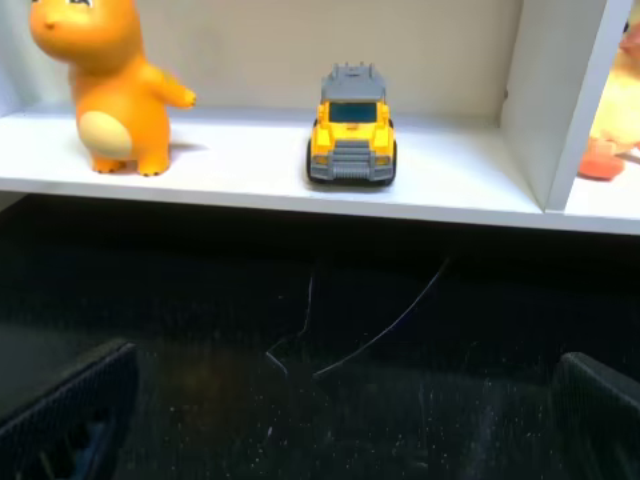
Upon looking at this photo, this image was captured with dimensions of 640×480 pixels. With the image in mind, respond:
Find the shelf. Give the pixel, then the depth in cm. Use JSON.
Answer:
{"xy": [239, 180], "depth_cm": 32.3}

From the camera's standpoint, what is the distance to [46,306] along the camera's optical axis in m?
0.35

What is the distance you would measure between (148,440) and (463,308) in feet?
0.77

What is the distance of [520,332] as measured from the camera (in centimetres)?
31.2

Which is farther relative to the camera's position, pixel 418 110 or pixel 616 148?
pixel 418 110

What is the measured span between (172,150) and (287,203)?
5.56 inches

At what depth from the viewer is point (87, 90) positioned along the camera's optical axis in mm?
292

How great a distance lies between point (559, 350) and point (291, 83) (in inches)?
13.73

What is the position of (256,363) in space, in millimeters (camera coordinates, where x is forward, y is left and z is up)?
(293, 43, -84)

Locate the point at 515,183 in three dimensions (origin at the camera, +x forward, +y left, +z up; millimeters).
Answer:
(311, -142, 41)

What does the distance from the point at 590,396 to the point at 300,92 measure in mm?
426

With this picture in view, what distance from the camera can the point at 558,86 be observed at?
0.28 meters

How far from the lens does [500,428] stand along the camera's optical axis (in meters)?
0.25

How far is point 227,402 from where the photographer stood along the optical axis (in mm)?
268

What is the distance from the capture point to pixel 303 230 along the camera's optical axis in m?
0.43

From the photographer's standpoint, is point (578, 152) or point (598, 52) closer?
point (598, 52)

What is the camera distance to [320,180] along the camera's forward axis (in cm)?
30.2

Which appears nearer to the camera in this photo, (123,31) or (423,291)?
(123,31)
